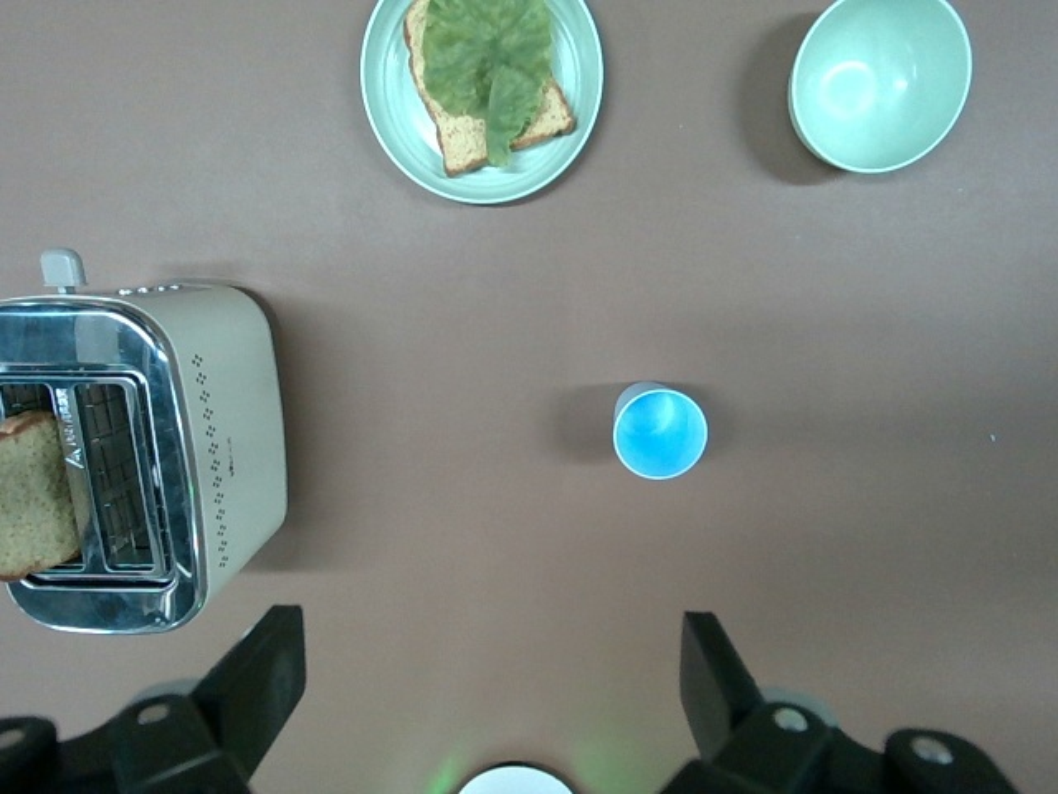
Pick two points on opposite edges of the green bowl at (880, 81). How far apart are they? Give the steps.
Real size ≈ 13.5 cm
Edge pixels: (789, 86), (967, 86)
Size in the image = 967 - 789 = 178 px
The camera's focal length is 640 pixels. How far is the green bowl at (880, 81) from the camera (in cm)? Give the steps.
Depth = focal length * real size / size in the image = 640 * 13.5 / 178 = 48.5 cm
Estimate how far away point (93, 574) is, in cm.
46.8
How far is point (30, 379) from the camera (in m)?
0.428
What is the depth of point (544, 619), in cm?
66.4
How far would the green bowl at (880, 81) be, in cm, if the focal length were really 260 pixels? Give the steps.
Depth = focal length * real size / size in the image = 260 * 13.5 / 178 = 19.7 cm
